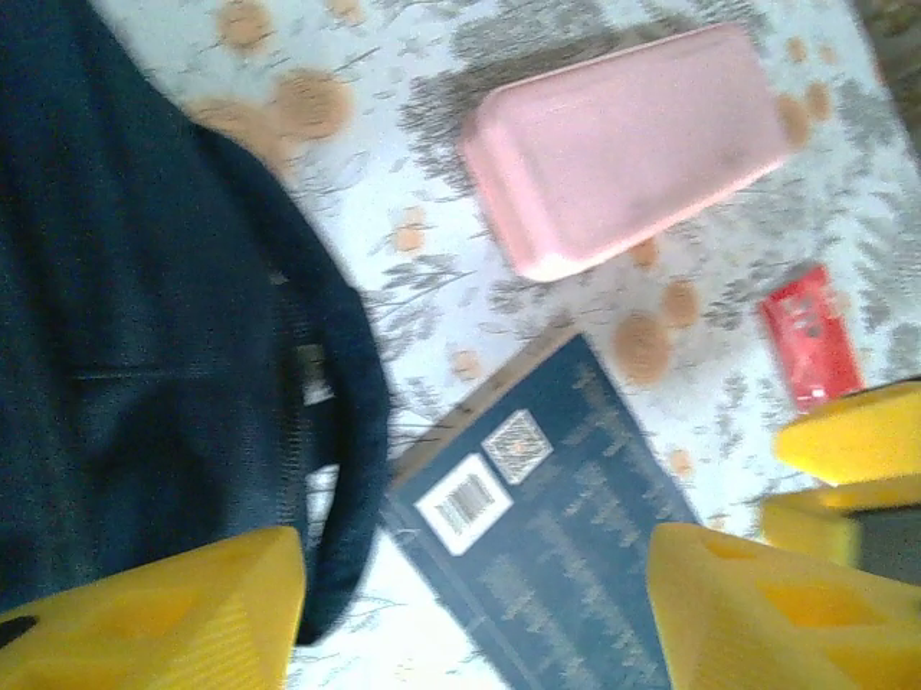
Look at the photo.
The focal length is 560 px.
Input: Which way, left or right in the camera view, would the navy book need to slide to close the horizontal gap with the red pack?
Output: Right
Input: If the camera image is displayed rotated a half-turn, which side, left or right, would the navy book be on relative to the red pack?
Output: Right
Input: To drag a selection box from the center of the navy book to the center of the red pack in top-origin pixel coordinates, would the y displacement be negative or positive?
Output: Negative
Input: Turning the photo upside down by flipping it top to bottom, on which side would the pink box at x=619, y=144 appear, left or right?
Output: Right
